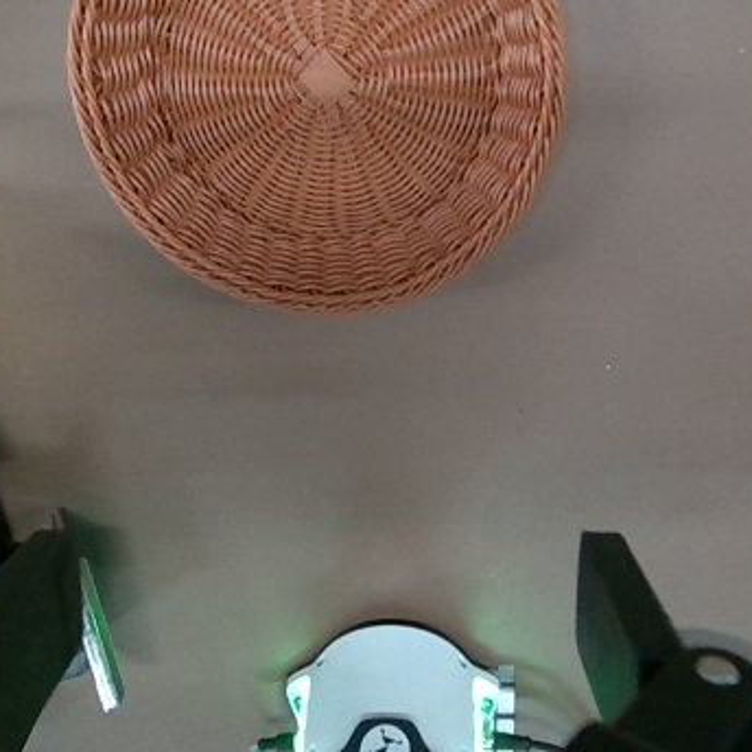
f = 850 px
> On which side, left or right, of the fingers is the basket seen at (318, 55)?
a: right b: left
b
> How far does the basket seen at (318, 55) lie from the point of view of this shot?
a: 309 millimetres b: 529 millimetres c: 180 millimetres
b
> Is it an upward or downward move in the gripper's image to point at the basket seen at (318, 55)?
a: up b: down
a
